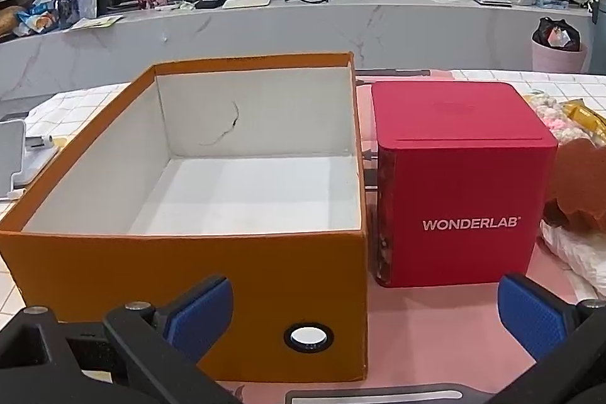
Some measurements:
Query: To reach where the orange box at x=228, y=167 sits, must the red cube box at x=465, y=158 move closer to the camera or farther from the camera?
Result: farther
Query: Tell me whether the red cube box at x=465, y=158 is left or right of the orange box at x=228, y=167 in the image.
Result: right
Query: Hey, can you tell me if the red cube box at x=465, y=158 is wider than 5.1 centimetres? Yes or no?
Result: yes
